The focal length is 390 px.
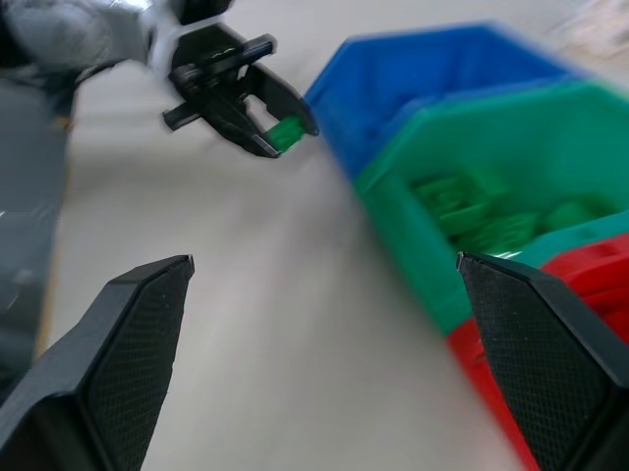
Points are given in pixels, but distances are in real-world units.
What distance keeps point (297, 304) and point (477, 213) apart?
0.128 meters

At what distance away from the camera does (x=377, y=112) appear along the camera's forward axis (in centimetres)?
35.8

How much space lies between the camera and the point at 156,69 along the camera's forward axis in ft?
0.885

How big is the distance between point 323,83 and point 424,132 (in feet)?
0.422

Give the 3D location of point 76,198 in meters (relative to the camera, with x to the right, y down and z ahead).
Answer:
(-0.191, -0.030, 0.316)

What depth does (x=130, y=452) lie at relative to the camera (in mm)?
65

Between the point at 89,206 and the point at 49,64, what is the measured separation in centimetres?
11.2

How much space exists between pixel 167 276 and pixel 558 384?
0.077 m

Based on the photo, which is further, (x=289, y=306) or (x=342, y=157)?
(x=342, y=157)

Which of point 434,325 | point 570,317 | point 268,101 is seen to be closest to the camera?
point 570,317

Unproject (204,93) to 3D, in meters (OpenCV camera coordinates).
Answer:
(-0.071, -0.096, 0.262)

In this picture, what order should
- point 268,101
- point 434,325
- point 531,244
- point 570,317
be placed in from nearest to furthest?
point 570,317 < point 531,244 < point 434,325 < point 268,101

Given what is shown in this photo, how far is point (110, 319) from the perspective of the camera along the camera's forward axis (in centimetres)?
6.5

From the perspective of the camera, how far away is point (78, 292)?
255 millimetres

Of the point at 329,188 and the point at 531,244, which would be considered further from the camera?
the point at 329,188

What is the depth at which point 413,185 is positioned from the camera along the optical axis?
266 millimetres

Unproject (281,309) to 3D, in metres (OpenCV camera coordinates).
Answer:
(-0.017, 0.046, 0.239)

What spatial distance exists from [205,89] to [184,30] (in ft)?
0.140

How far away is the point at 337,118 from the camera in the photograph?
0.323 m

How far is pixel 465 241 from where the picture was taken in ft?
0.814

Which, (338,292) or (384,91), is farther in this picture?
(384,91)

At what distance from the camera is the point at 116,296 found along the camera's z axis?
70mm

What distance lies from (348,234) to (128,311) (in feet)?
0.714
